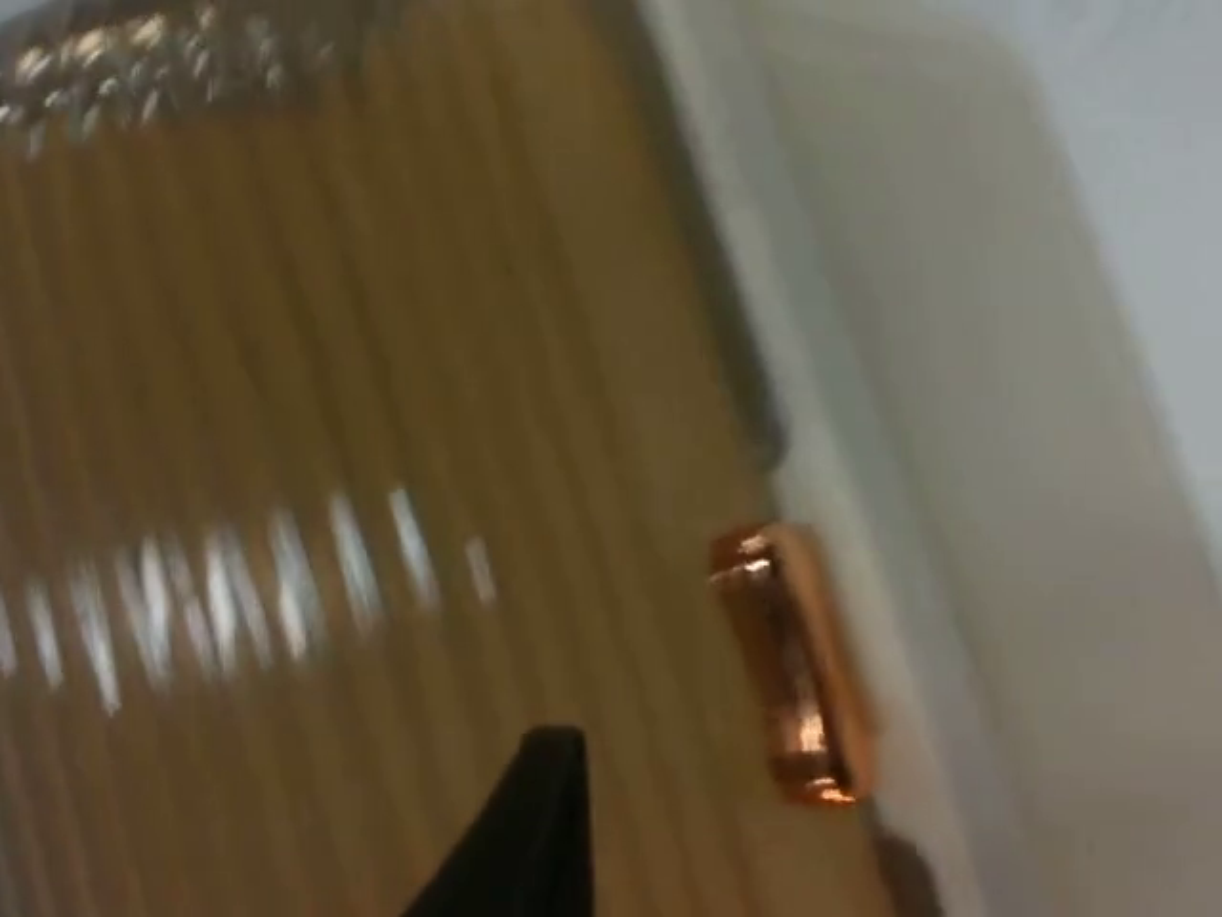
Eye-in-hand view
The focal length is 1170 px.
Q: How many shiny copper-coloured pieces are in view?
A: One
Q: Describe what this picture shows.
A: A blurry close-up shows a glossy brown striped surface with a shiny copper-coloured piece at its edge, next to a pale border, with a black pointed gripper tip at the bottom.
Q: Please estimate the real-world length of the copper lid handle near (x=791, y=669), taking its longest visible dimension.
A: 4.3 centimeters
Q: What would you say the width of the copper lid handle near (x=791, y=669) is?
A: 1.5 centimeters
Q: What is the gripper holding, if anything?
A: Nothing that can be seen
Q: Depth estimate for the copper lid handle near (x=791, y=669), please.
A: 17.4 centimeters
